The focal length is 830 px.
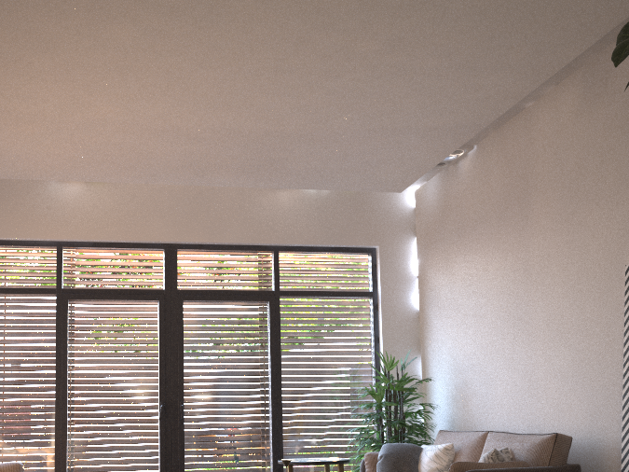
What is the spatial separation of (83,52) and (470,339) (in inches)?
174

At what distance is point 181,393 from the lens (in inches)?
331

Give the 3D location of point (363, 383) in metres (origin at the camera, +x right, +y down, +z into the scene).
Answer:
(0.54, 1.62, 8.99)

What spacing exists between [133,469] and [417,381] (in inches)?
119

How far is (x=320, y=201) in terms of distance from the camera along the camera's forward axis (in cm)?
913

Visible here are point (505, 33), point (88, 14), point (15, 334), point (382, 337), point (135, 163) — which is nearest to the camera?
point (88, 14)

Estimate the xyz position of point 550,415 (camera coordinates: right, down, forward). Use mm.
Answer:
(1833, 1395, 6395)

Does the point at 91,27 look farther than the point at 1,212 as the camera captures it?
No

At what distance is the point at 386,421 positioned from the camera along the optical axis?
28.8 feet

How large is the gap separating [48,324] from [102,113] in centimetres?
284

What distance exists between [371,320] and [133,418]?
2.80m

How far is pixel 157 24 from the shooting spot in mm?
5082

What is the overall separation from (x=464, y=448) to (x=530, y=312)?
125cm

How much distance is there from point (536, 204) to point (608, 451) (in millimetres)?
2074

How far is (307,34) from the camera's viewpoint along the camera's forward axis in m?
5.29

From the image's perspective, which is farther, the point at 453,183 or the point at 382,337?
the point at 382,337

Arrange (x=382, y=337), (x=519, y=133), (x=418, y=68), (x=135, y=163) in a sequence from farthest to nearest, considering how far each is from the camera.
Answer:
(x=382, y=337) > (x=135, y=163) > (x=519, y=133) > (x=418, y=68)

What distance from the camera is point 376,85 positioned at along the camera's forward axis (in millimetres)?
6118

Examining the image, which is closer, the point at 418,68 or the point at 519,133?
the point at 418,68

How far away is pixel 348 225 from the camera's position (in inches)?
360

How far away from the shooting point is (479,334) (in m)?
7.67

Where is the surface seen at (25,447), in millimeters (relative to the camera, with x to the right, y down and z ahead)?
(-2898, 2108, 7991)

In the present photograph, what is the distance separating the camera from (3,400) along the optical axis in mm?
8039
